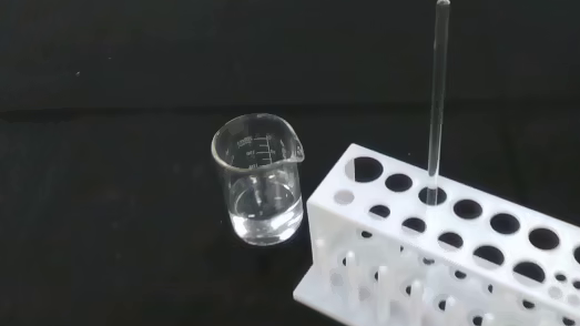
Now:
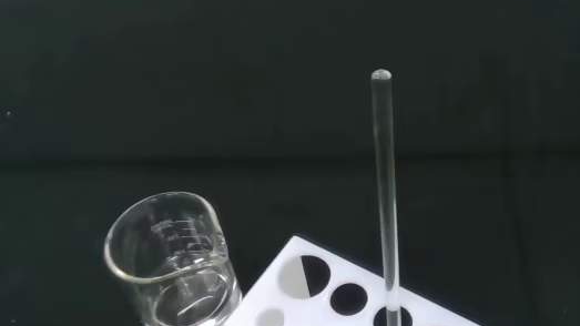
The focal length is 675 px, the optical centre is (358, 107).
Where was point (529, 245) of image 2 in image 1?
[519, 166]
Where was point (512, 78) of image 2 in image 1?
[500, 47]
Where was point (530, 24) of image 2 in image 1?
[512, 7]
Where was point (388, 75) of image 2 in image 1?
[447, 2]
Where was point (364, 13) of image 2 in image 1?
out of view
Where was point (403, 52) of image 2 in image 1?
[409, 27]
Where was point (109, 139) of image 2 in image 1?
[171, 92]
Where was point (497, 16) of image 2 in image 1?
[484, 0]
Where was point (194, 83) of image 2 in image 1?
[237, 50]
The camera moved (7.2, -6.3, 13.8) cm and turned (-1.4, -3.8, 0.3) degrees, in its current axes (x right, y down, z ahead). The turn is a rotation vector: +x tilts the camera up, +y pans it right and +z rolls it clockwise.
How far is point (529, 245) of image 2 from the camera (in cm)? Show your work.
Same point in image 1: (519, 166)
Lens distortion: small
Corrected for the turn = (519, 166) rotated by (1.4, 3.8, -0.3) degrees = (567, 149)
Disparity in y = 149 - 245 = -96 px
Pixels from centre = 149 - 107 = 42 px
Depth = (focal length × move down - pixels from centre × move ahead) / disparity = (675 × (-6.3) - 42 × 13.8) / (-96) = (-4252.5 - 579.6) / (-96) = -4832.1 / (-96) = 50.3 cm
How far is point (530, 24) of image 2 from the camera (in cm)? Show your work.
Same point in image 1: (512, 7)
Lens distortion: small
Corrected for the turn = (512, 7) rotated by (1.4, 3.8, -0.3) degrees = (560, -13)
Disparity in y = -13 - 24 = -37 px
Pixels from centre = -13 - 107 = -120 px
Depth = (focal length × move down - pixels from centre × move ahead) / disparity = (675 × (-6.3) - (-120) × 13.8) / (-37) = (-4252.5 - (-1656)) / (-37) = -2596.5 / (-37) = 70.2 cm
